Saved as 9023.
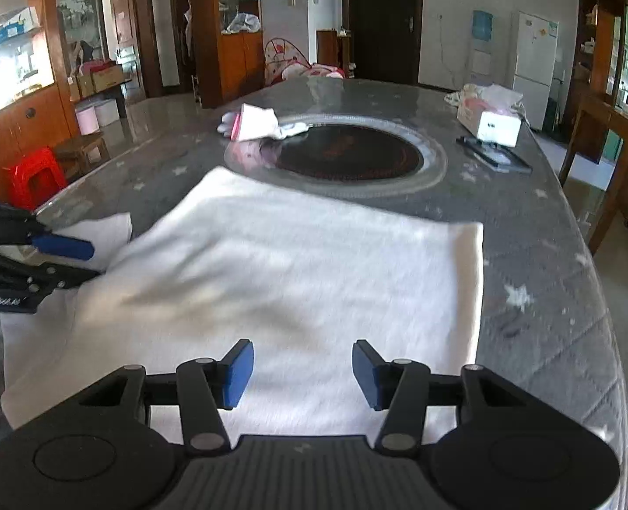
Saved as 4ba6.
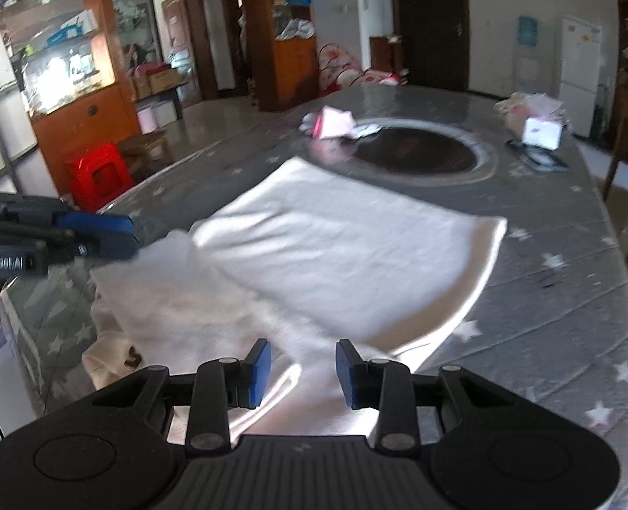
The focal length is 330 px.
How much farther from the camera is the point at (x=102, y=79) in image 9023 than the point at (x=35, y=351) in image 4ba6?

102.0 inches.

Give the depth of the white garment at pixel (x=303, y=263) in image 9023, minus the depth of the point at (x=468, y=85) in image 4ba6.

-129.7 inches.

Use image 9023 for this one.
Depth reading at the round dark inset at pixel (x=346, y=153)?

17.1 inches.

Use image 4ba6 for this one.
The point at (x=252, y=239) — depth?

12.4 inches.

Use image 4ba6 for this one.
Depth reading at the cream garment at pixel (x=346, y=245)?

11.7 inches.

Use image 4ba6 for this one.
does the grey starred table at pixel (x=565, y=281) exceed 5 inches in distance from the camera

Yes.

